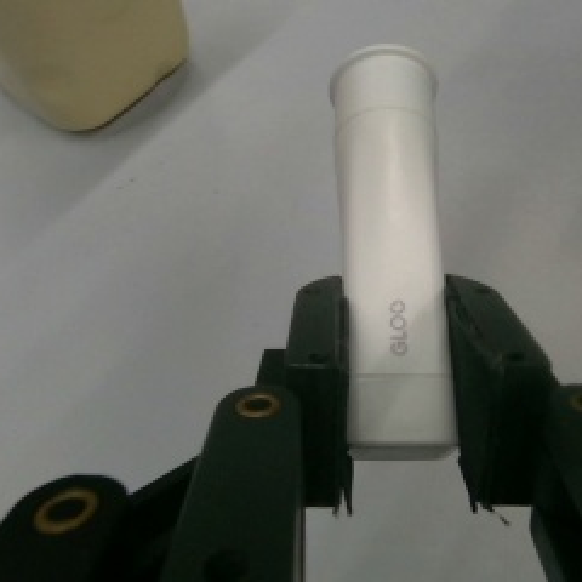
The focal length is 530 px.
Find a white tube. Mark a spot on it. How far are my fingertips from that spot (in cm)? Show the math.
Where the fingertips would meet: at (382, 326), depth ≈ 11.4 cm
White tube: at (381, 83), depth ≈ 10.1 cm
Forward = object depth − fingertip depth = 10.1 − 11.4 = -1.3 cm
Right of the fingertips ≈ -0.1 cm
Down from the fingertips ≈ -4.8 cm
Total distance = √(forward² + right² + down²) = √((-1.3)² + (-0.1)² + (-4.8)²) = 5.0 cm
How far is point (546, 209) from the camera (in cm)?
22.8
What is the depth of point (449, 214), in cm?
22.7
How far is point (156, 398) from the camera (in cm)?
19.3
